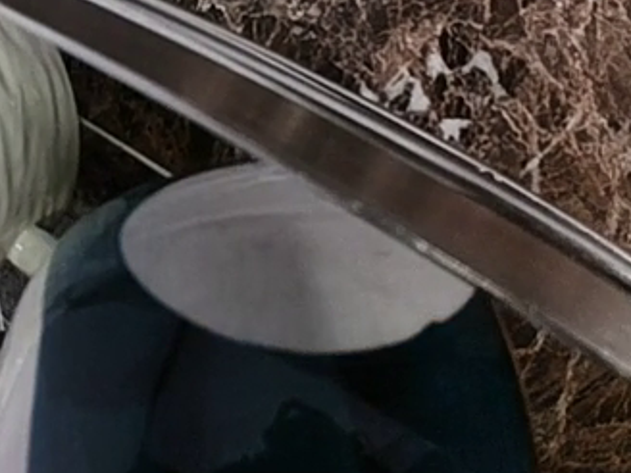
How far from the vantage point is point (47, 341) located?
6.8cm

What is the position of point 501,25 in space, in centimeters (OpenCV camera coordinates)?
(4.5, -4.8, 14.6)

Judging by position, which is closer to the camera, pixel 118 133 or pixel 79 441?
pixel 79 441

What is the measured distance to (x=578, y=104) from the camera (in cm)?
14.4

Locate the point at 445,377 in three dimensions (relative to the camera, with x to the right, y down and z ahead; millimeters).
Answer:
(15, 15, 71)

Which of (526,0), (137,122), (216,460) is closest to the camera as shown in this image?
(216,460)

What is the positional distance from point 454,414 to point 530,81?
0.332 ft

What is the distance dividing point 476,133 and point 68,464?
0.124m

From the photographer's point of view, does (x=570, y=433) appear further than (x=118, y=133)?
No

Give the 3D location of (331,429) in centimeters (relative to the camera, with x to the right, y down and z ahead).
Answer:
(0.2, 2.0, 6.6)

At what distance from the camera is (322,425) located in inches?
2.59

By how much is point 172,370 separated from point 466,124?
112 millimetres

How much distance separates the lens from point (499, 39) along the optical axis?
0.482ft

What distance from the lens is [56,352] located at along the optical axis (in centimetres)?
6.7

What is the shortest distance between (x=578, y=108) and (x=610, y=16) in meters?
0.023

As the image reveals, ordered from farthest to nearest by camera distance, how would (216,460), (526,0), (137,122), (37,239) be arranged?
1. (137,122)
2. (37,239)
3. (526,0)
4. (216,460)

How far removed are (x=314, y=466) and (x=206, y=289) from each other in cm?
2.3

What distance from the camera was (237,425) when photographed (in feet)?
0.210

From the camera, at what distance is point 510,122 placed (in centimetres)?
15.2

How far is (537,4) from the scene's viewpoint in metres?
0.141

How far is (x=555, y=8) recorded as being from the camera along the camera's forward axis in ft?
0.457

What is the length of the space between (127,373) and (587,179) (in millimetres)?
121

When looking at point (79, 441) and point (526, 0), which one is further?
point (526, 0)
